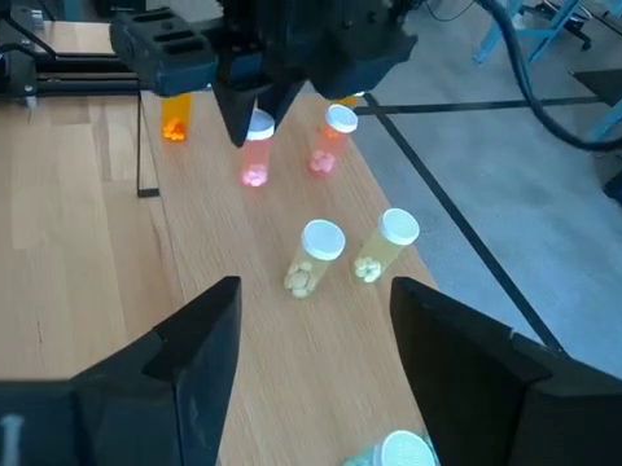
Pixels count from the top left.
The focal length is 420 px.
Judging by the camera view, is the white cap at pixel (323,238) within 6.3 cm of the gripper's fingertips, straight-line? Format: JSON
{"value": false}
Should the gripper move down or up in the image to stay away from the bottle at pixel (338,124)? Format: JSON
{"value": "down"}
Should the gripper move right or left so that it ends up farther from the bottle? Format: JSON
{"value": "left"}
